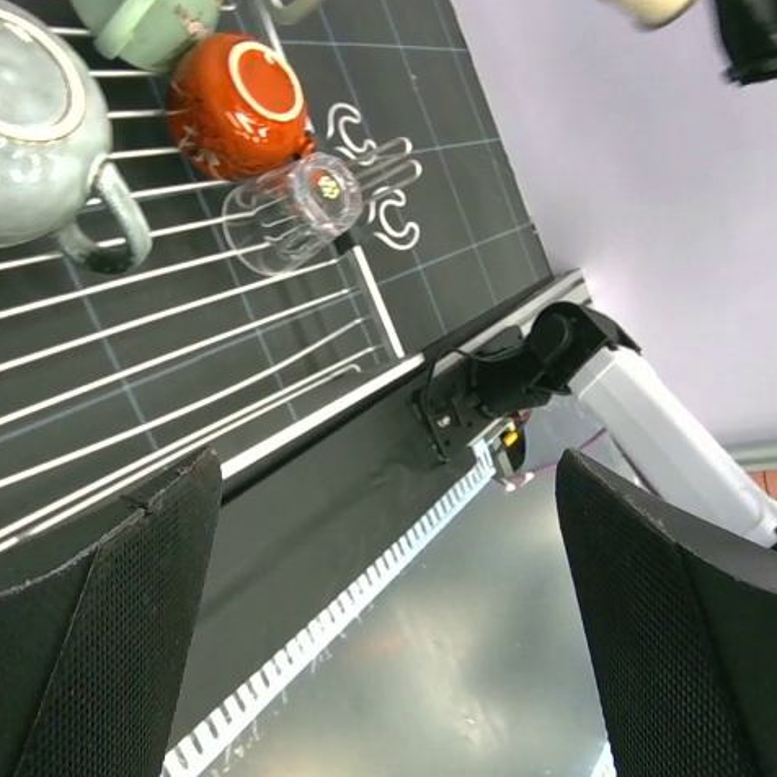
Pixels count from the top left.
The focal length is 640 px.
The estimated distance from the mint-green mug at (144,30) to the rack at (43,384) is 20.6 centimetres.
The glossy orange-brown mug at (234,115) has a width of 8.1 centimetres.
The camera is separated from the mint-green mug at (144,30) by 35.5 centimetres.
